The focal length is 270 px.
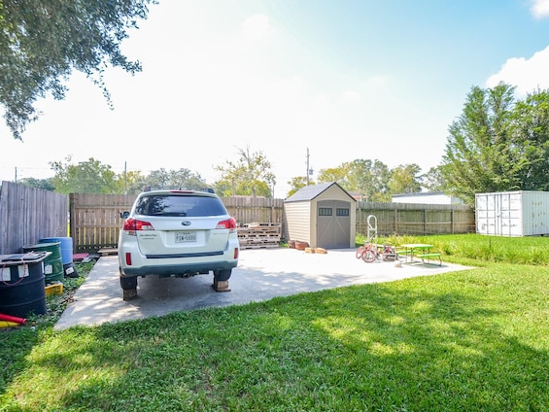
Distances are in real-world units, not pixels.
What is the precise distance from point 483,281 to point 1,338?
748 cm

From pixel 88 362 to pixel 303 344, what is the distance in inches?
78.3

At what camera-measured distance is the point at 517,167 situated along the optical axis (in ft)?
64.4

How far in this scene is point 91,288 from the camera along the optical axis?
4889 mm

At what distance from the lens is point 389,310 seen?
3.79 metres

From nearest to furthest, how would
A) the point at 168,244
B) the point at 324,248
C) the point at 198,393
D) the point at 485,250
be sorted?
1. the point at 198,393
2. the point at 168,244
3. the point at 485,250
4. the point at 324,248

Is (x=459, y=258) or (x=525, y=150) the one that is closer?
(x=459, y=258)

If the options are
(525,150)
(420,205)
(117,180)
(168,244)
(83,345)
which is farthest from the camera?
(117,180)

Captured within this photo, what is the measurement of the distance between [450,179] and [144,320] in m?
25.1

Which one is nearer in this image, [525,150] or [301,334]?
[301,334]

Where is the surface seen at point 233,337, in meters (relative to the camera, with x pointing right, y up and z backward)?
(-0.44, -1.41, -2.89)

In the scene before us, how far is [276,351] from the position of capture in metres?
2.62

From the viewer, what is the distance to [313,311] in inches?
147

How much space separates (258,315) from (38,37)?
5.69 m

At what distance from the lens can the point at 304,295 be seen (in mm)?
4420

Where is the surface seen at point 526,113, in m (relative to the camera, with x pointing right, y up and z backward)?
(18.44, 6.81, -20.68)

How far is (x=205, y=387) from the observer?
2.08m

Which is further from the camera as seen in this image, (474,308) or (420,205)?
(420,205)

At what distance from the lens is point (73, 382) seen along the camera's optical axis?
207 centimetres

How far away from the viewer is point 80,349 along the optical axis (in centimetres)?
260

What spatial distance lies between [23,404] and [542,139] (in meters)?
28.8

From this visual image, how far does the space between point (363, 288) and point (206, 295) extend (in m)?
2.77

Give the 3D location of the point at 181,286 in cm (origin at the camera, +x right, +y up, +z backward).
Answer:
(-181, -155, -518)
